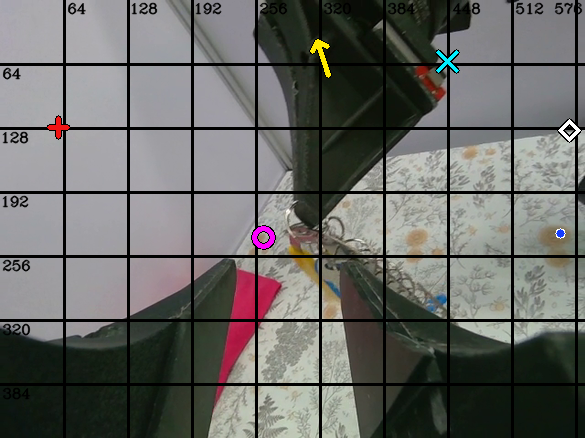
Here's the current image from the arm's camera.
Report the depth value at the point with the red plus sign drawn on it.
65 cm
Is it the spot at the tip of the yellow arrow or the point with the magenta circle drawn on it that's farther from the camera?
the point with the magenta circle drawn on it
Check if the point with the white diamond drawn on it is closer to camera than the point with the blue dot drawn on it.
no
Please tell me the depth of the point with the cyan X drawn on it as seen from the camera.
68 cm
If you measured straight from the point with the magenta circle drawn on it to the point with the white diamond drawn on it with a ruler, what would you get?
68 cm
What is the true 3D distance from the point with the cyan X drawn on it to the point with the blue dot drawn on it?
38 cm
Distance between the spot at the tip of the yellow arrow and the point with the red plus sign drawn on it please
66 cm
